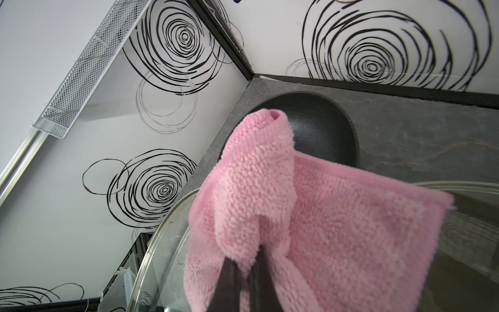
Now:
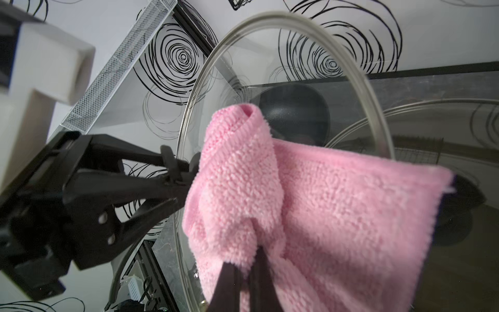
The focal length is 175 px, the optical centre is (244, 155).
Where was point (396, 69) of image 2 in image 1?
[465, 88]
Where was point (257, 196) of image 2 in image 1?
moved
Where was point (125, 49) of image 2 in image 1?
[110, 28]
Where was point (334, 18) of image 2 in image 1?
[388, 8]
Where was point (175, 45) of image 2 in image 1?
[174, 21]
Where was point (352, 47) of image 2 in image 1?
[405, 50]
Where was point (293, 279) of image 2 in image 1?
moved
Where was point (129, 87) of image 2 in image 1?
[118, 74]
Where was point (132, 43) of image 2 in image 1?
[121, 20]
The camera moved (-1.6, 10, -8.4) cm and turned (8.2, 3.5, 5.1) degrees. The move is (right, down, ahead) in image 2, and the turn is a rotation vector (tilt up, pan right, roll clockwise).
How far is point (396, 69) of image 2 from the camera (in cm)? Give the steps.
In image 1: (465, 88)
Lens distortion: small, but non-square pixels can throw off triangulation
Depth by eye: about 41.9 cm
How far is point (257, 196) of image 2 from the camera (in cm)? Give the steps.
In image 1: it moved, so can't triangulate
Depth by eye: about 7.5 cm
